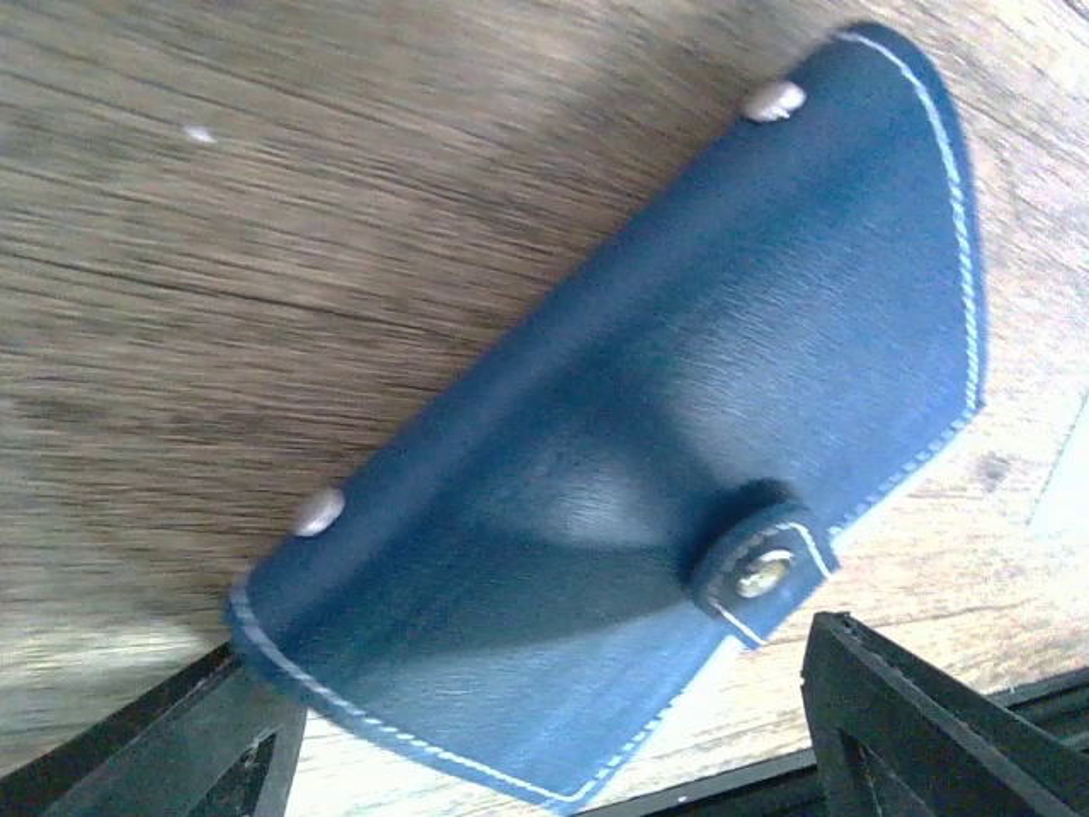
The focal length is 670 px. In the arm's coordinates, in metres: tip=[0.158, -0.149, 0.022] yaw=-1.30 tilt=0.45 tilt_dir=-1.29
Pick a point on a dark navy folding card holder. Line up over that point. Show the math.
Dark navy folding card holder: pixel (633, 489)
Where the gripper would land: (555, 657)
Offset right in the picture ~ 0.010 m
Offset up in the picture ~ 0.027 m
Picture right, in the arm's axes = (cos(yaw), sin(yaw)) = (cos(-1.30), sin(-1.30)) = (0.267, -0.964)
Picture up, in the arm's axes = (-sin(yaw), cos(yaw)) = (0.964, 0.267)
Move = offset right * picture right + offset up * picture up = 0.010 * (0.267, -0.964) + 0.027 * (0.964, 0.267) = (0.029, -0.002) m
New position = tip + move = (0.158, -0.149) + (0.029, -0.002) = (0.187, -0.151) m
Length of the move = sqrt(0.029**2 + (-0.002)**2) = 0.029 m
Lined up before moving (within 0.02 m)? 0.029 >= 0.02, so no
